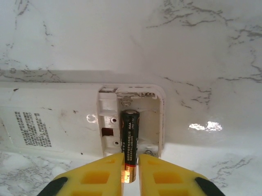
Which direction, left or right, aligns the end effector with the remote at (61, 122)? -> Left
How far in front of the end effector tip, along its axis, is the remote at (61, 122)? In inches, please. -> 0.5 inches
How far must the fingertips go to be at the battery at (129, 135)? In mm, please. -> 16 millimeters
